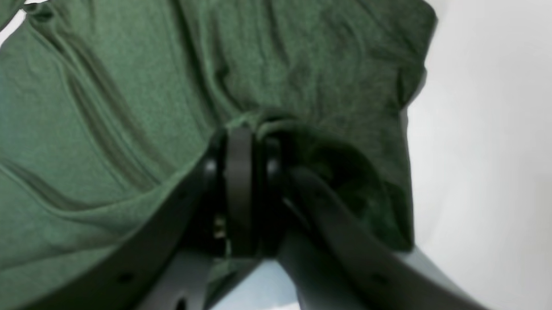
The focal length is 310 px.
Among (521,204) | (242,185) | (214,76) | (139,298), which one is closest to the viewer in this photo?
(139,298)

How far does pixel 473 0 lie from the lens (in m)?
0.162

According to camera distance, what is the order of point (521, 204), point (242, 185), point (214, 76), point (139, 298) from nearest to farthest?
1. point (139, 298)
2. point (242, 185)
3. point (521, 204)
4. point (214, 76)

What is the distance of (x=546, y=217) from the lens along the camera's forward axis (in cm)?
12.8

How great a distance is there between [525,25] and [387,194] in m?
0.100

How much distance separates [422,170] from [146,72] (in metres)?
0.232

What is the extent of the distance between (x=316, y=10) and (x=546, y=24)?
0.111 m

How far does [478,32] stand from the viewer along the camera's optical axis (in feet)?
0.514

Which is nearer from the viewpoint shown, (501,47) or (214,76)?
(501,47)

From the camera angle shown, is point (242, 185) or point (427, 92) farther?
point (427, 92)

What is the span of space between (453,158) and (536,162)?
0.101ft

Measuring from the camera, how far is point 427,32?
0.556 ft

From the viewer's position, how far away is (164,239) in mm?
67

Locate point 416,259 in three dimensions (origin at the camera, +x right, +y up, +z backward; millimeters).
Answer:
(65, -49, -144)

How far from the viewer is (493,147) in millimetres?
142

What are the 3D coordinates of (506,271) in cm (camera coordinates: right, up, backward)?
(9.6, -4.9, -12.9)

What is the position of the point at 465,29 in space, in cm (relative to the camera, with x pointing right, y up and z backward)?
(9.4, 6.3, -16.0)

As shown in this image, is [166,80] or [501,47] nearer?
[501,47]

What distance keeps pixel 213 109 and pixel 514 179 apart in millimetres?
172

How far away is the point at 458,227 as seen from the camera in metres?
0.141

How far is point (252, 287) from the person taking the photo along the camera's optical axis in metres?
0.186

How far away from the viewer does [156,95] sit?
10.01 inches

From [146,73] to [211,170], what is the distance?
215 millimetres
